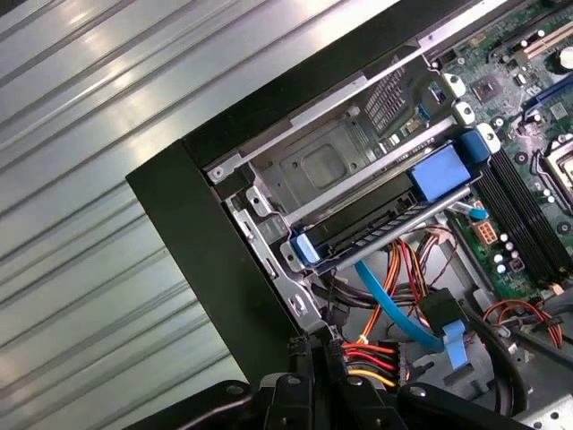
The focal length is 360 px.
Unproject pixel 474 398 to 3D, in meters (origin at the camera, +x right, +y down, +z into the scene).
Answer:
(0.179, 0.170, 0.333)

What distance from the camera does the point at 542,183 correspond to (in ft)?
1.072

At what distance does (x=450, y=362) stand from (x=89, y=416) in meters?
0.381

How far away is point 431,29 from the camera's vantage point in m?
0.179

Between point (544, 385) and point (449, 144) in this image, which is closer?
point (449, 144)

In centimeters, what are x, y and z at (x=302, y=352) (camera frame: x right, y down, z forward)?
(0.7, 5.5, 14.7)

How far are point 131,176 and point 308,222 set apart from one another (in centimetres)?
9.9

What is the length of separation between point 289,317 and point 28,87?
1.237 feet

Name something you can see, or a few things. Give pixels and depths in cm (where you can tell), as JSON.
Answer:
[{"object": "perforated grey metal cage", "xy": [313, 165], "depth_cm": 35.0}, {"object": "flat light-blue cable", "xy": [394, 309]}]

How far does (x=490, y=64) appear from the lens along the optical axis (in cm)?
32.7

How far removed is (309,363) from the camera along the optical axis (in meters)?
0.138

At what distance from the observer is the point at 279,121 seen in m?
0.181

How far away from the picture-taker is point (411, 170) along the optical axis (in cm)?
19.3

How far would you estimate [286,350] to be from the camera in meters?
0.180

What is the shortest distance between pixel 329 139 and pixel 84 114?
255mm

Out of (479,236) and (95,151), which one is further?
(95,151)

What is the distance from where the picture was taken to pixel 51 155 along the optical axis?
36.8cm

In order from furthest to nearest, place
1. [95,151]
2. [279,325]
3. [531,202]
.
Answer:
1. [95,151]
2. [531,202]
3. [279,325]
